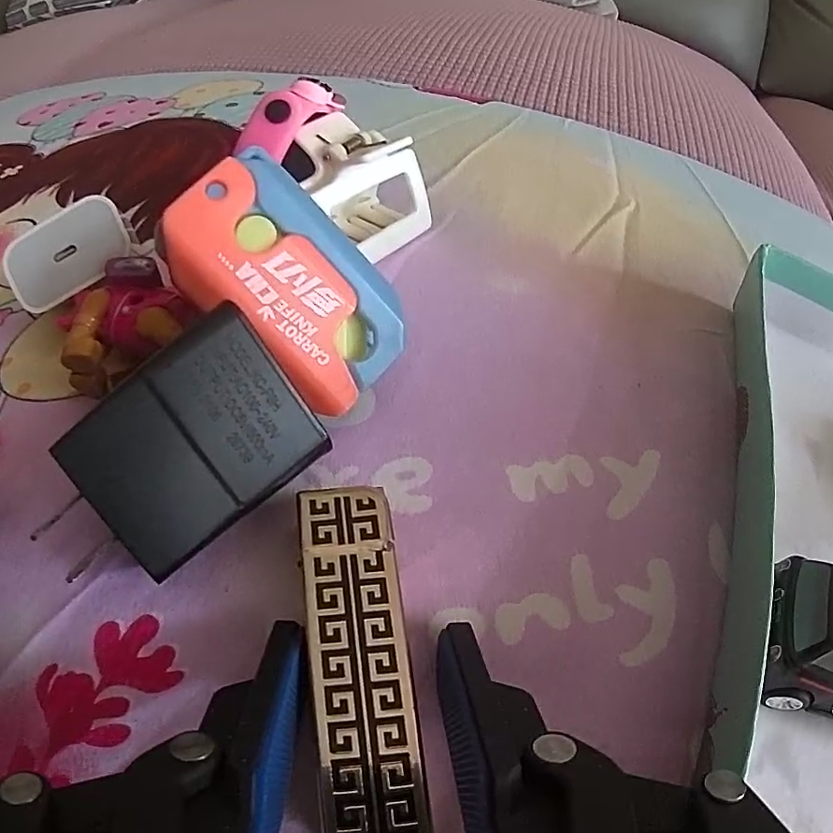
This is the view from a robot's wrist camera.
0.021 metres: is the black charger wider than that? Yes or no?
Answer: yes
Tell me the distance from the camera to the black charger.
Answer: 0.12 metres
